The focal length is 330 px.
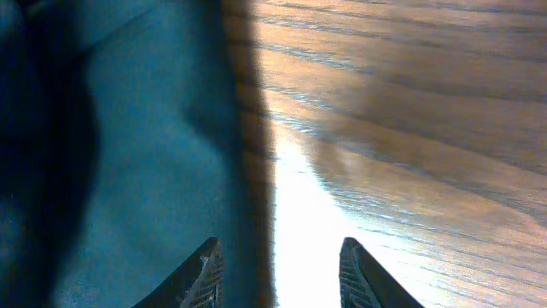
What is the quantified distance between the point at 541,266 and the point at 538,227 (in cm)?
1.4

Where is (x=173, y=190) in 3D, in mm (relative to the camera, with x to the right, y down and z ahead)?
(-47, 17, 154)

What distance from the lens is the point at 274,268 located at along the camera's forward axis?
150 millimetres

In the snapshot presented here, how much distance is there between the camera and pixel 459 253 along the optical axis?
12.5 cm

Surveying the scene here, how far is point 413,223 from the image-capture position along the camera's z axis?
130mm

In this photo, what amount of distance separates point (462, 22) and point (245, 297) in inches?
5.75

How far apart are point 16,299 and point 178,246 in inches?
3.51

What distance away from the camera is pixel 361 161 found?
5.33 inches

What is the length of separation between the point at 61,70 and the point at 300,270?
16.4cm

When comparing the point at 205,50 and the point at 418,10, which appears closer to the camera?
the point at 418,10

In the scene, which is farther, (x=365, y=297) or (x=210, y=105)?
(x=210, y=105)

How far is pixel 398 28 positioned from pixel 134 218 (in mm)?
149

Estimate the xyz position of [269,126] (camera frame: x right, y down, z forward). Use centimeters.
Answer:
(-0.2, -1.3, 14.8)

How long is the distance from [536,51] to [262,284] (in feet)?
0.479

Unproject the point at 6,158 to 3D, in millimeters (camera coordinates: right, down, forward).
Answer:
(-135, 2, 166)

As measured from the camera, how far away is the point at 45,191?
180 millimetres

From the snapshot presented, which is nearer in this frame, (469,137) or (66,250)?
(469,137)

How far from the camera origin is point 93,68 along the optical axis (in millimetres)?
171

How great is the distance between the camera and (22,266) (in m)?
0.167

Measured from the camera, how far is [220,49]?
0.149 meters

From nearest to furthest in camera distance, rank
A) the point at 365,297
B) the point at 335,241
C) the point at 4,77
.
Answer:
the point at 365,297
the point at 335,241
the point at 4,77

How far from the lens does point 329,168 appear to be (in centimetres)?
14.0

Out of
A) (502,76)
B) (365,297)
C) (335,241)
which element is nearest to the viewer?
(365,297)
